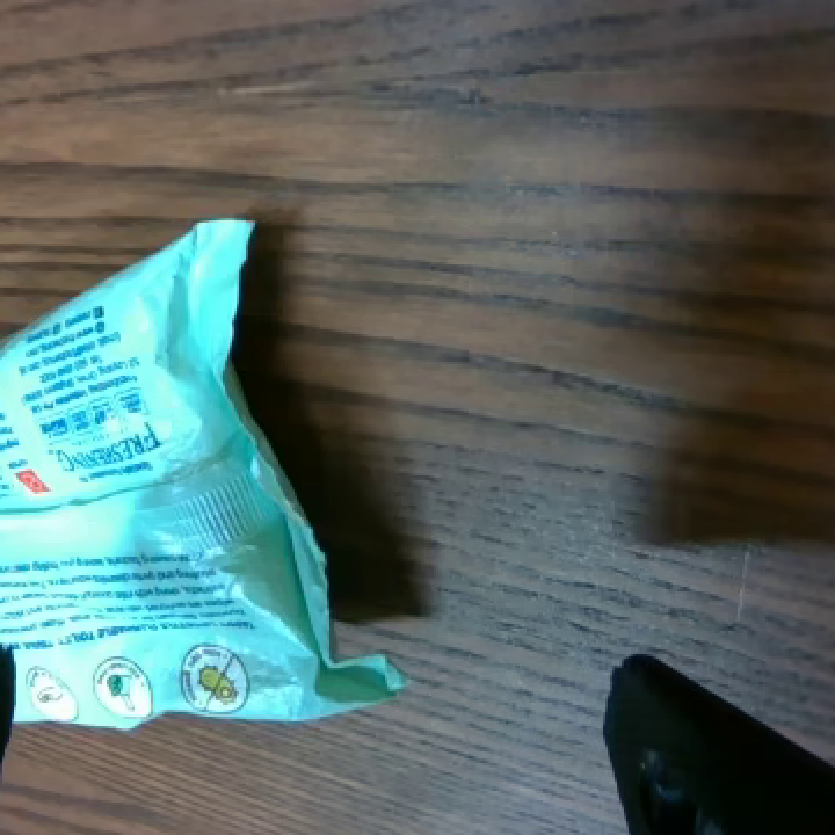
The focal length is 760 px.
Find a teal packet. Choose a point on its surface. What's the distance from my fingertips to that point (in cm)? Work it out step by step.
Where the fingertips would meet: at (312, 690), depth ~ 9.5 cm
Teal packet: at (131, 564), depth ~ 12.4 cm
Forward = object depth - fingertip depth = 12.4 - 9.5 = 2.9 cm
Right of the fingertips ~ -3.0 cm
Down from the fingertips ~ -1.0 cm
Distance = sqrt(forward**2 + right**2 + down**2) = sqrt(2.9**2 + (-3.0)**2 + (-1.0)**2) = 4.3 cm
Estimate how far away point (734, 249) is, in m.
0.09
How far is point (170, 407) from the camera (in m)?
0.11
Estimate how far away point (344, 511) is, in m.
0.13
